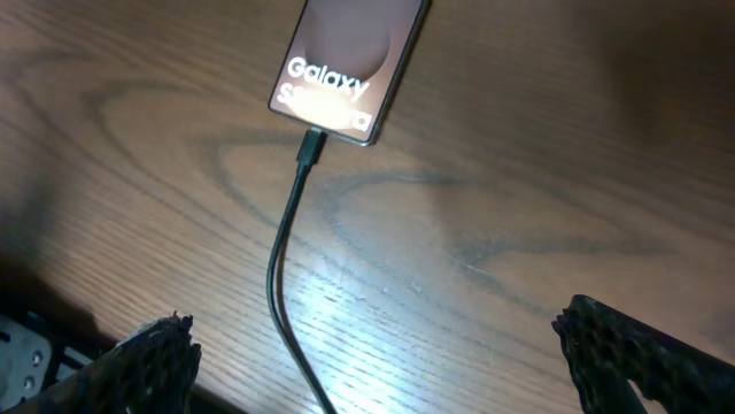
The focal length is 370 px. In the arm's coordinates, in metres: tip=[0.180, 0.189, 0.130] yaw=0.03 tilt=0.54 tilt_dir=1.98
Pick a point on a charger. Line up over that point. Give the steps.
Charger: pixel (276, 251)
Going straight down, the gripper lands at: (413, 277)
Offset right in the picture ≈ -0.092 m
Offset up in the picture ≈ 0.015 m
Picture right, in the arm's axes = (cos(yaw), sin(yaw)) = (cos(0.03), sin(0.03)) = (1.000, 0.030)
Picture up, in the arm's axes = (-sin(yaw), cos(yaw)) = (-0.030, 1.000)
Move = offset right × picture right + offset up × picture up = -0.092 × (1.000, 0.030) + 0.015 × (-0.030, 1.000) = (-0.092, 0.012) m
Target = tip + move = (0.180, 0.189) + (-0.092, 0.012) = (0.088, 0.201) m
Length of the move = √((-0.092)² + 0.012²) = 0.093 m
Lined up already (within 0.02 m)? 0.093 ≥ 0.02, so no
